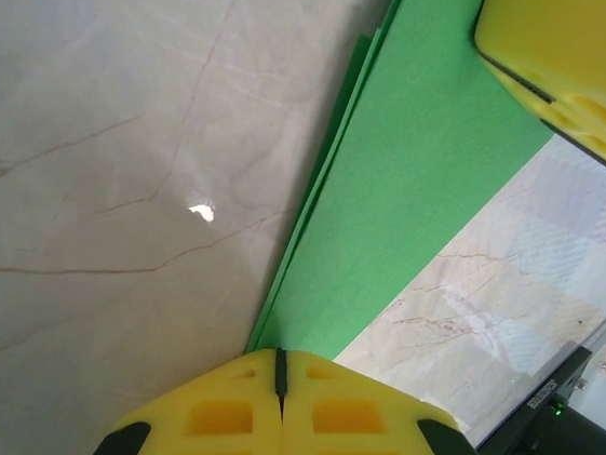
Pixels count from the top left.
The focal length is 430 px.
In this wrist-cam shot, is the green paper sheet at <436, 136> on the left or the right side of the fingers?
right
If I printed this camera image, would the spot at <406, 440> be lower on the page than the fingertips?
yes
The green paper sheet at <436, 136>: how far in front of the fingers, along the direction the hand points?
2.7 centimeters
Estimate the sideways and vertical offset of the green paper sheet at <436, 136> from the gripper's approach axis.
3.6 centimeters right / 4.6 centimeters up
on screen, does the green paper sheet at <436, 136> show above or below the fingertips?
above
